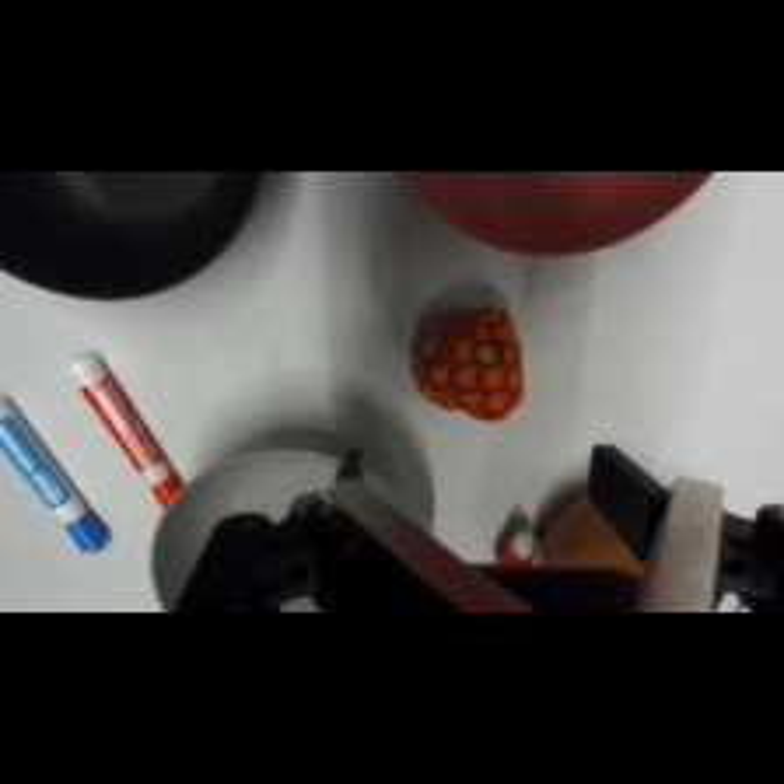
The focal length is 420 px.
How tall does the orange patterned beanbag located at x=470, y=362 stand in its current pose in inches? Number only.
2.3
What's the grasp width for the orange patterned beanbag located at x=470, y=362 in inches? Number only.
2.1
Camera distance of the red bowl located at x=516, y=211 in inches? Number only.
9.2
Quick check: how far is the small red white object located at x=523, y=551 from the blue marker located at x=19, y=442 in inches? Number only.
13.6
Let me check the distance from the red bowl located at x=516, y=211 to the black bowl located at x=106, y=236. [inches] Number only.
9.1
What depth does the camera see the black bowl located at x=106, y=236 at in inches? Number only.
9.5
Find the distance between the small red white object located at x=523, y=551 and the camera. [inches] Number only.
11.5
